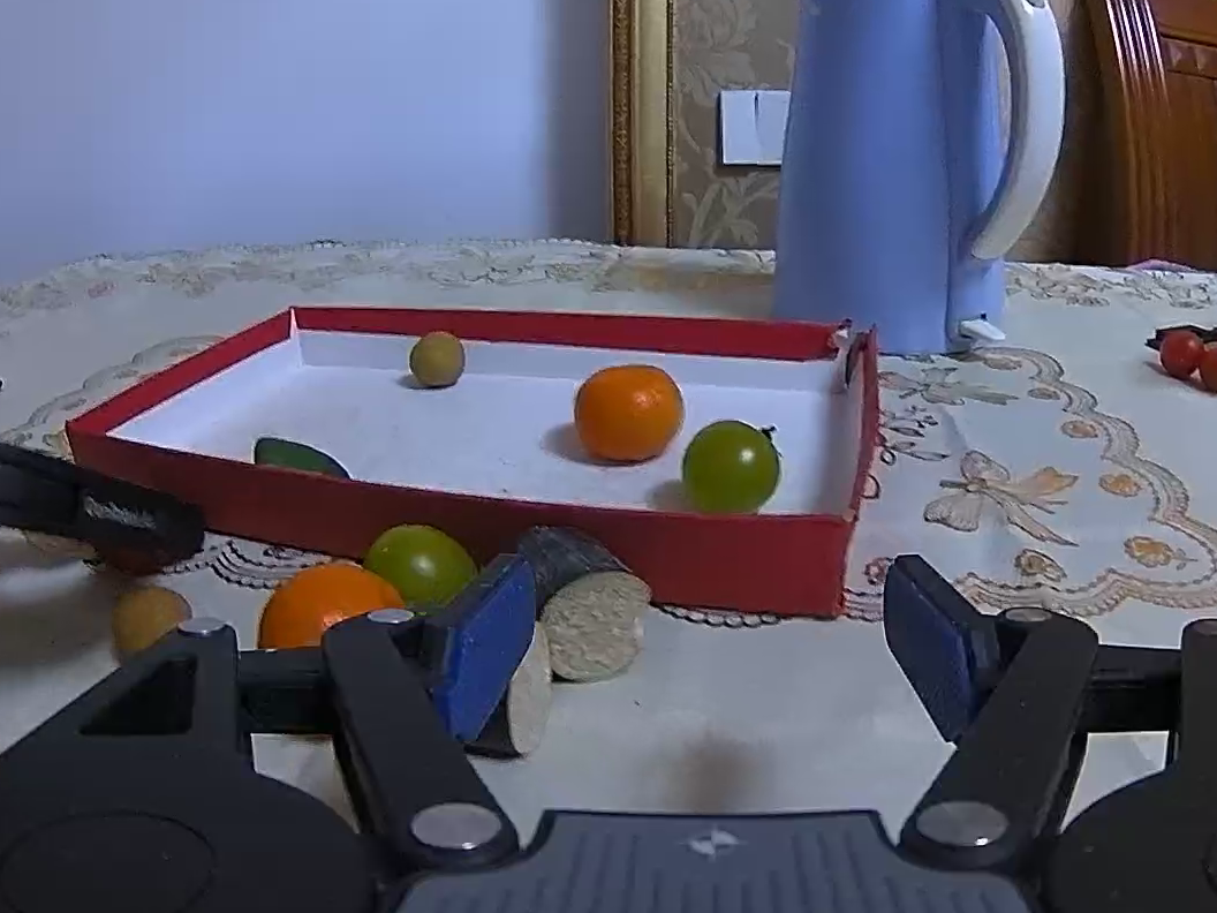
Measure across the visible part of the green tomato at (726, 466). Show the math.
True size ≈ 3.4 cm
Edge pixels: (682, 466), (780, 466)
Size in the image = 780 − 682 = 98 px
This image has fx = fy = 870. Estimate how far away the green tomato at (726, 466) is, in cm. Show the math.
Distance from the camera = focal length × true size ÷ size in the image = 870 × 3.4 ÷ 98 = 30.2 cm
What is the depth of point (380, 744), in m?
0.07
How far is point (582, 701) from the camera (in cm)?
21.3
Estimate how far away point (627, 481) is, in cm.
33.5
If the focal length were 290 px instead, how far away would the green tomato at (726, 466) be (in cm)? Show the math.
Distance from the camera = focal length × true size ÷ size in the image = 290 × 3.4 ÷ 98 = 10.1 cm
